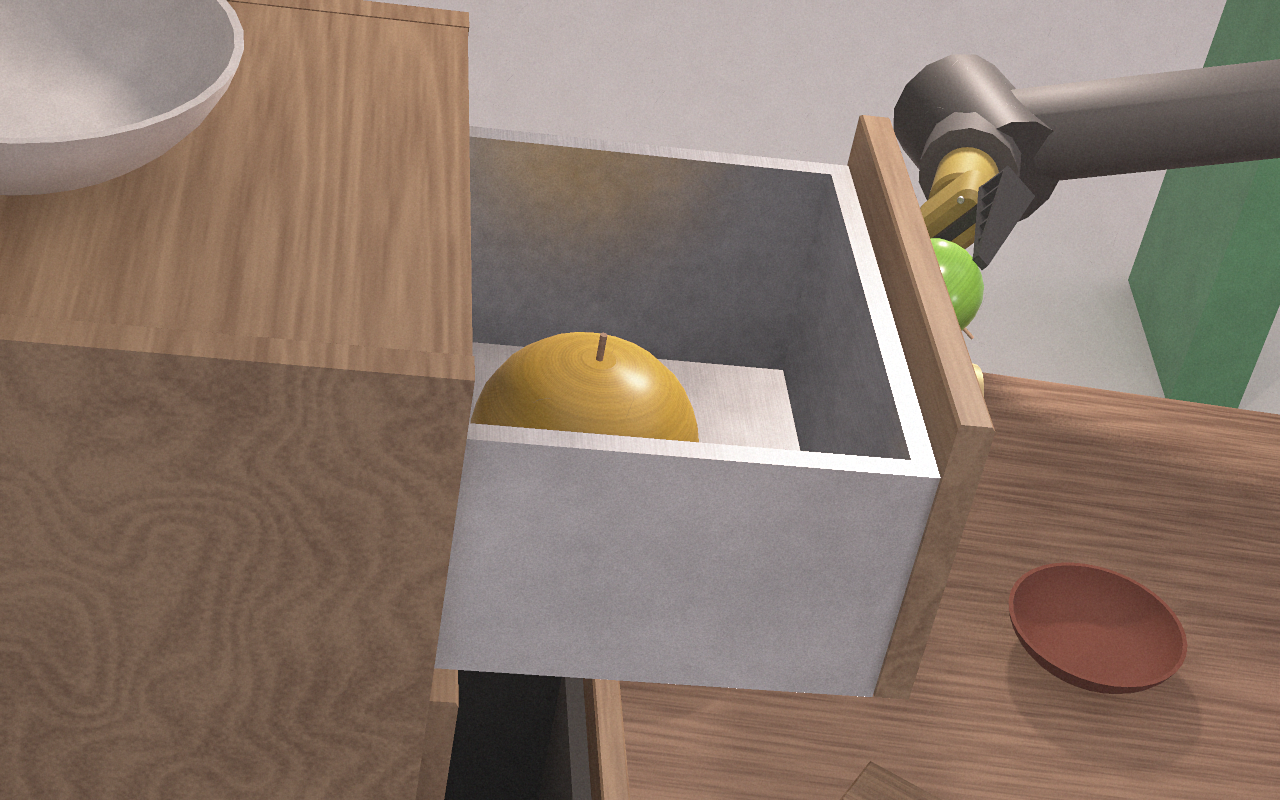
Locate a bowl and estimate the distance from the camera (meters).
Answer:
(1096,628), 1.410 meters

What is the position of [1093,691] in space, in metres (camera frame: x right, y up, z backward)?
(0.288, -0.185, -1.346)

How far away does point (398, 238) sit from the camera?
66.0cm

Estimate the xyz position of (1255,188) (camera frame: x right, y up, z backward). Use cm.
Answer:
(77.6, 26.7, -267.2)

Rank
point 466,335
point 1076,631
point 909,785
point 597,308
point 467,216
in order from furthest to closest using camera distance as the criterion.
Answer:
point 1076,631 → point 909,785 → point 597,308 → point 467,216 → point 466,335

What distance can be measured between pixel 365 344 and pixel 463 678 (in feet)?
1.226

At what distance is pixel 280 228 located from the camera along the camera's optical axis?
0.654 m

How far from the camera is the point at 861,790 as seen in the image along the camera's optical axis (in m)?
1.209

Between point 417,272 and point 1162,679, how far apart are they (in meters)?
0.829

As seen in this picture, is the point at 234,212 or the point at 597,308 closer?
the point at 234,212

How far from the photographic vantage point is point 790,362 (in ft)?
2.803

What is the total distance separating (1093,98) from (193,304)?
101.6 cm

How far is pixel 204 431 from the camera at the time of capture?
0.610 metres

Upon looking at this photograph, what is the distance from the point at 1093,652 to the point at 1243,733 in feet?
0.349

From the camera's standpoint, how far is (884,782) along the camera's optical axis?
3.993 feet

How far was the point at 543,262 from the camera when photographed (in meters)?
0.827

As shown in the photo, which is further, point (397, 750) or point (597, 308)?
point (597, 308)

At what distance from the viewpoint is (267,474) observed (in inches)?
24.43
